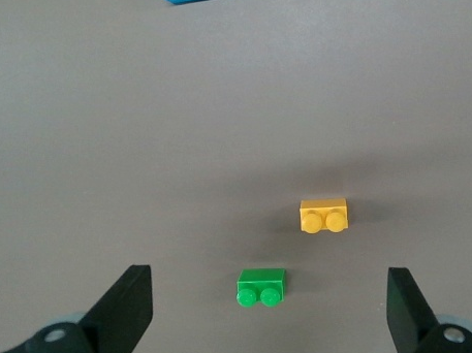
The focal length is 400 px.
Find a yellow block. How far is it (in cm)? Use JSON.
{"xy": [319, 214], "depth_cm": 53.5}
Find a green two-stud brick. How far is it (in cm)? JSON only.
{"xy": [257, 285], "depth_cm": 54.2}
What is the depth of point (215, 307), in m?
0.599
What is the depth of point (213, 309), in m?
0.599
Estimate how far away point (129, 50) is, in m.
0.551
